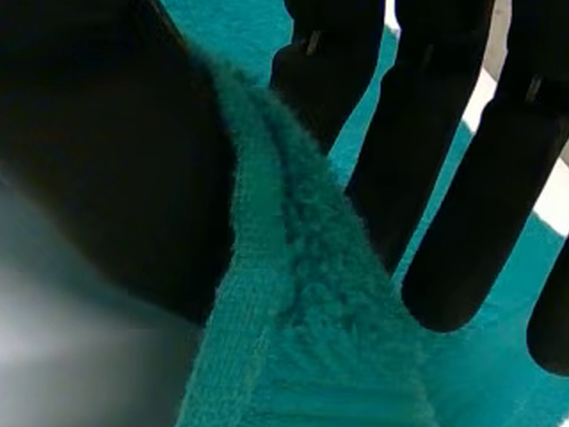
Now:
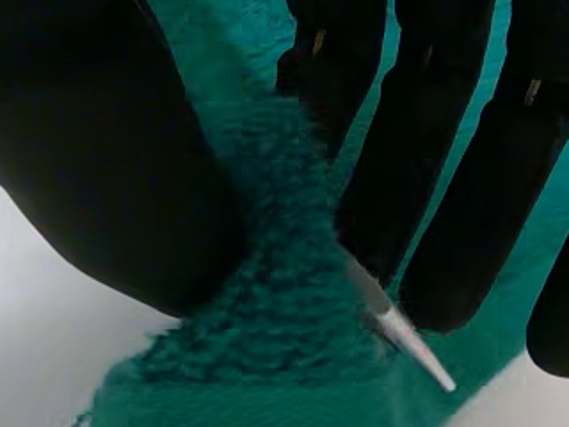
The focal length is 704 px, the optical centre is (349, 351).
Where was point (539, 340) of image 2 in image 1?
on the gripper
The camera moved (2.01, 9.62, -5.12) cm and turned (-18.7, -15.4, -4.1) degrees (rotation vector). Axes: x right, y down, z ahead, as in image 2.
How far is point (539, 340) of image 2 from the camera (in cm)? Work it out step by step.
Match in image 1: it moves with the camera, so can't triangulate
Estimated depth ≈ 12.4 cm
